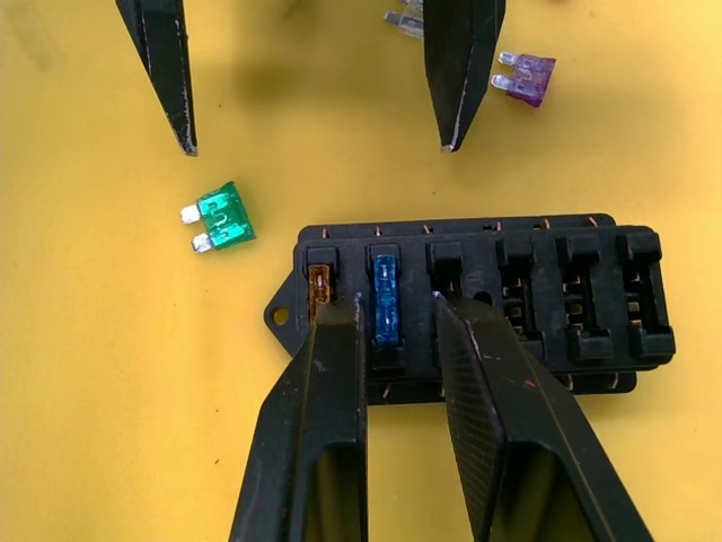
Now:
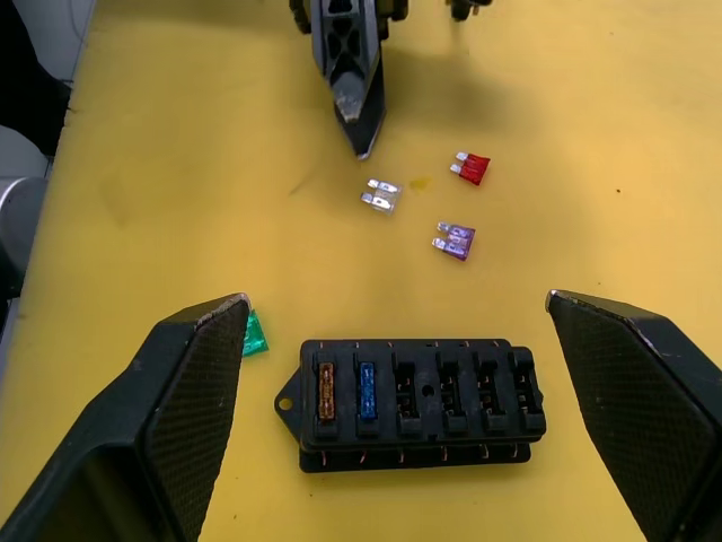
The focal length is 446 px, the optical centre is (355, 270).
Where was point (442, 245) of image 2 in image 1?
[506, 85]
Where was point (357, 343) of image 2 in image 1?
[377, 229]
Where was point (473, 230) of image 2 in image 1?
[552, 61]
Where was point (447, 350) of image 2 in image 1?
[514, 236]
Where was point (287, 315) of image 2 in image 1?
[278, 194]
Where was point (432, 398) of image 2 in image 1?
[489, 310]
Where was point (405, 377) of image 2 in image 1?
[446, 281]
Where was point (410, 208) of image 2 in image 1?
hidden
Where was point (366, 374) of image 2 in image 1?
[386, 275]
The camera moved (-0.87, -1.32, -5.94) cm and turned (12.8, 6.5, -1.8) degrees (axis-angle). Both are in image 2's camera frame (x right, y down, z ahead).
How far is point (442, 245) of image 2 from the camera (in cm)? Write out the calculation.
Match in image 1: (506, 85)
Lens distortion: small
With the camera's turn undone = (506, 85) rotated by (-12.8, -6.5, 1.8) degrees = (448, 201)
Shift in y = 201 - 245 = -44 px
Pixels from centre = 201 - 270 = -69 px
Depth = (focal length × move down - pixels from centre × move ahead) / shift = (446 × (-1.32) - (-69) × (-5.94)) / (-44) = (-588.72 - 409.86) / (-44) = -998.58 / (-44) = 22.7 cm
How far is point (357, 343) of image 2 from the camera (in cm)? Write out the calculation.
Match in image 1: (377, 229)
Lens distortion: small
With the camera's turn undone = (377, 229) rotated by (-12.8, -6.5, 1.8) degrees = (326, 329)
Shift in x = 326 - 357 = -31 px
Pixels from centre = 326 - 355 = -29 px
Depth = (focal length × move right - pixels from centre × move ahead) / shift = (446 × (-0.87) - (-29) × (-5.94)) / (-31) = (-388.02 - 172.26) / (-31) = -560.28 / (-31) = 18.1 cm
